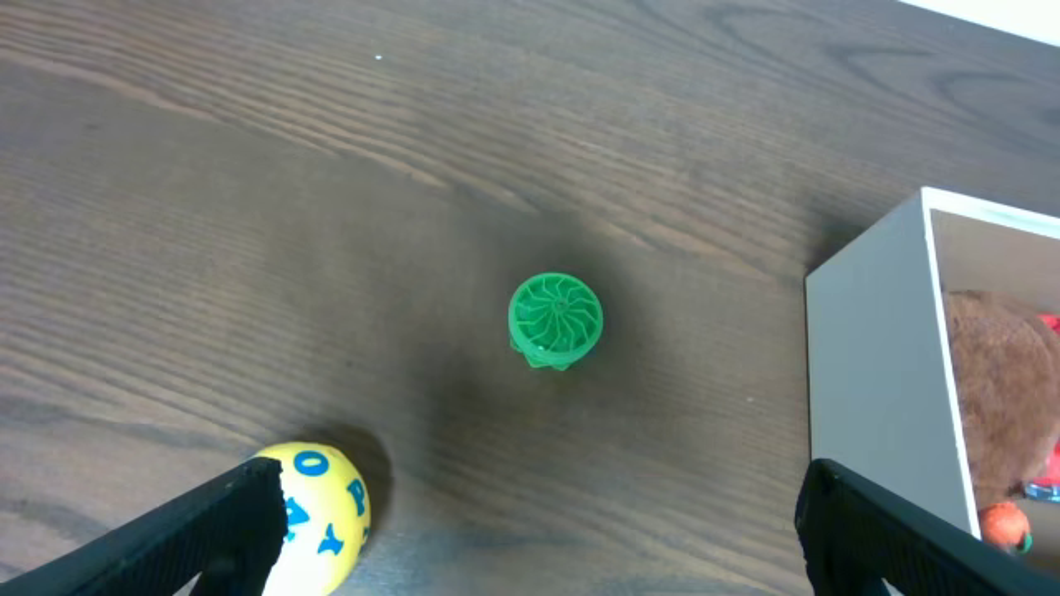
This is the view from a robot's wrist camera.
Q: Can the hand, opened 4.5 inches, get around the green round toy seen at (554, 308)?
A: Yes
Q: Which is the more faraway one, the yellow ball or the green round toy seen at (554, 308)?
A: The green round toy
